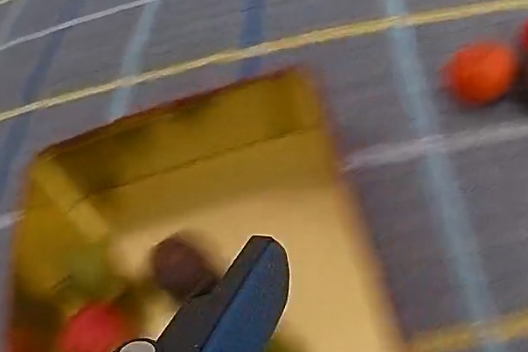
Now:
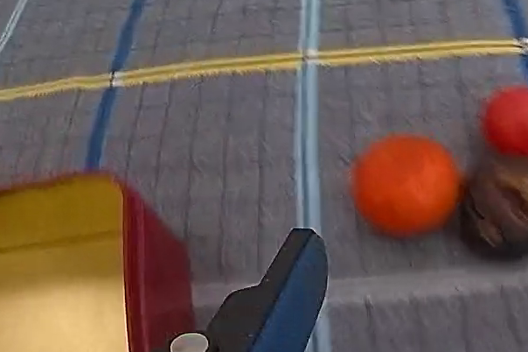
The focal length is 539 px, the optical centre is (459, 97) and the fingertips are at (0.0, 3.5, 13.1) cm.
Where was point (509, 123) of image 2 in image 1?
out of view
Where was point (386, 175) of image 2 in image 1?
[468, 63]
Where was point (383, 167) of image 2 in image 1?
[466, 59]
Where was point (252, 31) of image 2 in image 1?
[349, 11]
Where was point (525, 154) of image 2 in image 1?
out of view
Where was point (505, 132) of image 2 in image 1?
out of view
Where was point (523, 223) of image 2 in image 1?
out of view
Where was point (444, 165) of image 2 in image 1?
[505, 57]
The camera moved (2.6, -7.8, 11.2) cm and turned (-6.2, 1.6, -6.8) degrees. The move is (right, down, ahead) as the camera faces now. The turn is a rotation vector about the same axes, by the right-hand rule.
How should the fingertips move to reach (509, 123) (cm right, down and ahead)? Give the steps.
Same point in image 1: out of view, so can't triangulate
Depth by eye ≈ 20.2 cm
Right of the camera = (x − centre x) × depth ÷ focal length = (509 − 459) × 20.2 ÷ 539 = 1.9 cm
Down from the camera = (y − centre y) × depth ÷ focal length = (123 − 97) × 20.2 ÷ 539 = 1.0 cm
Offset = (right, down, depth) − fingertips = (1.9, 1.0, 20.2) − (0.0, 3.5, 13.1) = (1.9, -2.5, 7.1) cm
Is that point where the fingertips would close? no
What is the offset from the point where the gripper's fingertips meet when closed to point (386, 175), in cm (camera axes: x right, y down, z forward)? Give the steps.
Same point in image 1: (468, 63)
Lens distortion: small
Corrected for the turn = (468, 63) rotated by (6.2, -1.6, 6.8) degrees = (460, 4)
Shift in y = 4 − 175 = -171 px
Pixels from centre = 4 − 97 = -93 px
Depth = (focal length × move down − pixels from centre × move ahead) ÷ shift = (539 × (-7.8) − (-93) × 11.2) ÷ (-171) = (-4204.2 − (-1041.6)) ÷ (-171) = -3162.6 ÷ (-171) = 18.5 cm
Right of the camera = (x − centre x) × depth ÷ focal length = (386 − 459) × 18.5 ÷ 539 = -2.5 cm
Down from the camera = (y − centre y) × depth ÷ focal length = (175 − 97) × 18.5 ÷ 539 = 2.7 cm
Offset = (right, down, depth) − fingertips = (-2.5, 2.7, 18.5) − (0.0, 3.5, 13.1) = (-2.5, -0.8, 5.4) cm
Is that point where the fingertips would close? no
